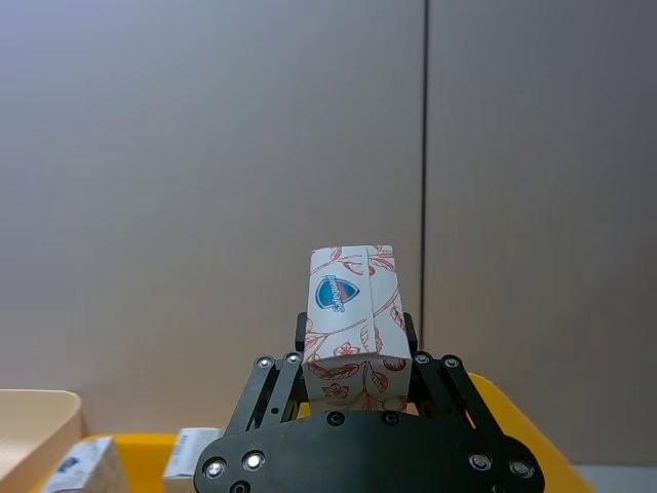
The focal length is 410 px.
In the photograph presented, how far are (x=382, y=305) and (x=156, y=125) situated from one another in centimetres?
35.6

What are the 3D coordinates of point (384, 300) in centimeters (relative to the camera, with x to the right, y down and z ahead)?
(2.0, 2.0, 15.0)

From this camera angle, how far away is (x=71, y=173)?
0.425 metres

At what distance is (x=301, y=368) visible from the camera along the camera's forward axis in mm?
150

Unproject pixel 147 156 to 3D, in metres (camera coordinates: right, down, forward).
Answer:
(-0.190, -0.093, 0.416)

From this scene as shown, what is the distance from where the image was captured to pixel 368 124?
15.49 inches

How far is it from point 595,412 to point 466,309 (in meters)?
0.187

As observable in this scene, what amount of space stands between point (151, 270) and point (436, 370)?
0.377 meters

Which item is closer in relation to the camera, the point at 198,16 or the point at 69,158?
the point at 198,16

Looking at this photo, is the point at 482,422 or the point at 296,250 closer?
the point at 482,422

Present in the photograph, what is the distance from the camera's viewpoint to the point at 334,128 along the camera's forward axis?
39.7cm

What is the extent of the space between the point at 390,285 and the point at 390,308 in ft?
0.034

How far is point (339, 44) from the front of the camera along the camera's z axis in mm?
380

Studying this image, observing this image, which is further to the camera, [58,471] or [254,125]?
[254,125]

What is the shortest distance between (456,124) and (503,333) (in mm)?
222

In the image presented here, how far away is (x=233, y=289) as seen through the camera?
1.439 ft

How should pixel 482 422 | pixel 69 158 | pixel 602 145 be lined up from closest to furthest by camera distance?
pixel 482 422, pixel 602 145, pixel 69 158

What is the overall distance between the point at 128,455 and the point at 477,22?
0.539 meters

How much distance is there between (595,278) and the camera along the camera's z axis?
15.91 inches

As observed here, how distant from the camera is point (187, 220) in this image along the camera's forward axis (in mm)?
426

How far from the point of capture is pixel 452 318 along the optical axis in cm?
42.8

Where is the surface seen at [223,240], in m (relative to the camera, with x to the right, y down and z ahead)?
(-0.114, -0.006, 0.428)

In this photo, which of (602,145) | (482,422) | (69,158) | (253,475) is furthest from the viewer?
(69,158)
